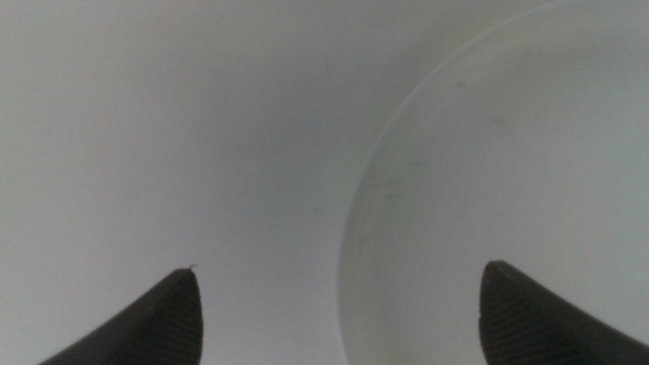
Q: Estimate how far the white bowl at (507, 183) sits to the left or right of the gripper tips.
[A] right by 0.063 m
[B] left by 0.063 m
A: A
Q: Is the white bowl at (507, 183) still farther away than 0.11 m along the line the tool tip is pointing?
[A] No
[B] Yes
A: A
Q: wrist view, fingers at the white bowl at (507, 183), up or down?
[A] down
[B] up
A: B
